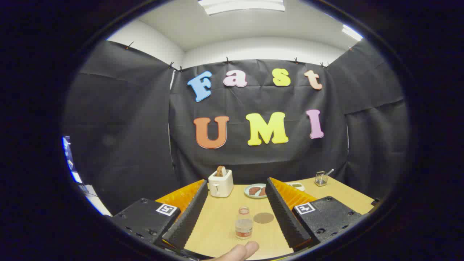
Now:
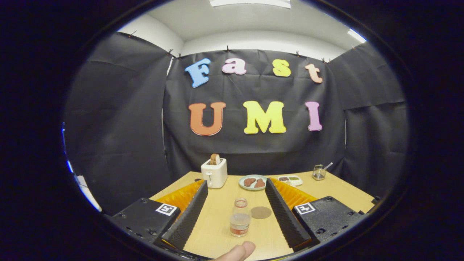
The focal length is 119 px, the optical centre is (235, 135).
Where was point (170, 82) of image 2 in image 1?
[174, 96]
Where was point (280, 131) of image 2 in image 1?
[283, 141]
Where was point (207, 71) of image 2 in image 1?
[209, 85]
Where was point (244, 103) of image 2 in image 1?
[247, 116]
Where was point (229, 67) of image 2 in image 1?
[230, 79]
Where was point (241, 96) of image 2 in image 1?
[244, 109]
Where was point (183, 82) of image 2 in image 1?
[186, 96]
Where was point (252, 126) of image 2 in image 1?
[255, 138]
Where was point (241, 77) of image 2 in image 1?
[243, 90]
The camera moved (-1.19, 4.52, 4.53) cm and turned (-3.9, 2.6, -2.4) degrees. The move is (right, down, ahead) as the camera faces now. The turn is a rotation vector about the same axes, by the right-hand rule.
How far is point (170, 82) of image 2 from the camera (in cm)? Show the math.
Same point in image 1: (174, 96)
Lens distortion: too large to triangulate
Depth ≈ 93.3 cm
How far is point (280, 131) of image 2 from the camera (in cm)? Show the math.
Same point in image 1: (283, 141)
Lens distortion: small
Without the rotation = (283, 141) rotated by (3.9, -2.6, 2.4) degrees = (277, 135)
Parallax in y = 135 − 131 = 4 px, too small to triangulate
Depth ≈ 90.2 cm
